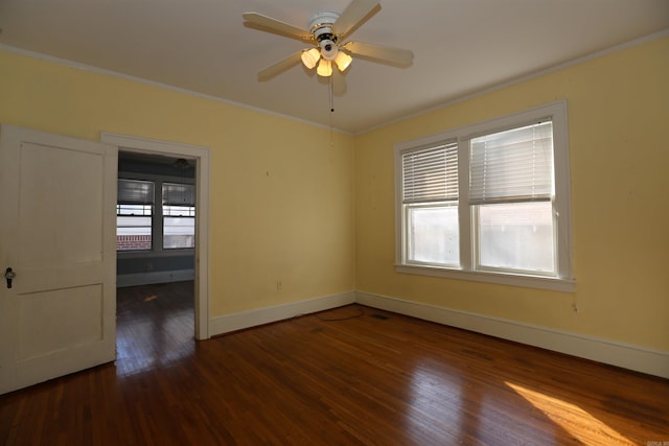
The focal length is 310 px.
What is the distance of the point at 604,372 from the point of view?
2.65 m

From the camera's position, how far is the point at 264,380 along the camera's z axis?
2605 mm

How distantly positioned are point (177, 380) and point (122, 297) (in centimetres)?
418

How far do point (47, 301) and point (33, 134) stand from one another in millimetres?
1428

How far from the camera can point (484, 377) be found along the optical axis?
102 inches

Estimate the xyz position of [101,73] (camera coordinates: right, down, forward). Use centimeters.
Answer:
(-229, -147, 301)

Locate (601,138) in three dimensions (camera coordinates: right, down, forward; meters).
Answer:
(2.48, -0.78, 2.83)

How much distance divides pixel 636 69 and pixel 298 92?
3.20 meters

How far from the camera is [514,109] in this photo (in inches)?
133

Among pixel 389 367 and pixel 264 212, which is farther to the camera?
pixel 264 212

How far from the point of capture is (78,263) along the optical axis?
2.79 metres

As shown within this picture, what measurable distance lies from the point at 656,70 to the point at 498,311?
2.62m

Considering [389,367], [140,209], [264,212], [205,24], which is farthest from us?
[140,209]

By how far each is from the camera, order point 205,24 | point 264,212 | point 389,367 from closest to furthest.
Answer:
point 205,24 → point 389,367 → point 264,212

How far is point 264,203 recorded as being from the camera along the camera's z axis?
4.14 meters

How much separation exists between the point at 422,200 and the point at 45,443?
13.7ft

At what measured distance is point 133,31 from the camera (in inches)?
96.8

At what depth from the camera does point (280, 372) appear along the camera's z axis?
9.04 ft

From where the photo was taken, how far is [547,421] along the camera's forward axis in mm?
2010

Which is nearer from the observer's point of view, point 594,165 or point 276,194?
point 594,165

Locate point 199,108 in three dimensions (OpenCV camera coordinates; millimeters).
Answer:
(-1603, -1362, 3613)

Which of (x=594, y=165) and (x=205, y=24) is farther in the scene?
(x=594, y=165)

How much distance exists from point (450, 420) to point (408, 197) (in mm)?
2988
